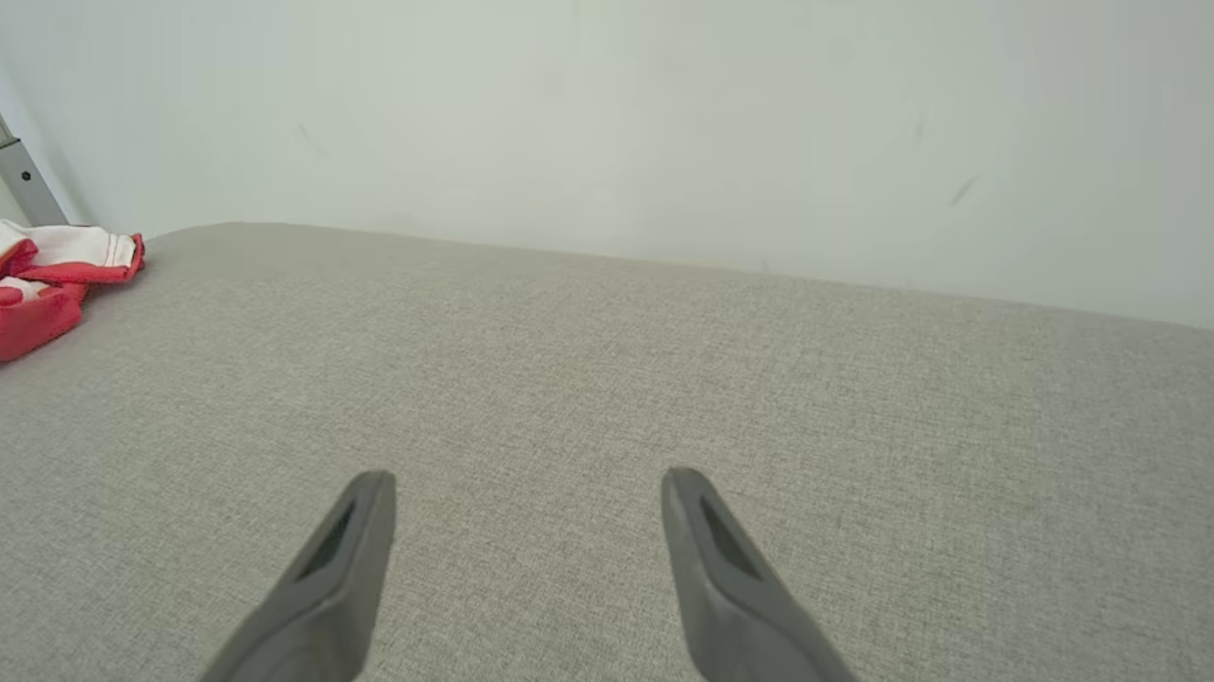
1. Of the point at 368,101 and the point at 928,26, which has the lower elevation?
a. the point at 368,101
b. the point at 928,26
a.
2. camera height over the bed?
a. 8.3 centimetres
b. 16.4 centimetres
b.
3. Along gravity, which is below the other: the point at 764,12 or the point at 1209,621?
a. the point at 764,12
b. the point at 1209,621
b.
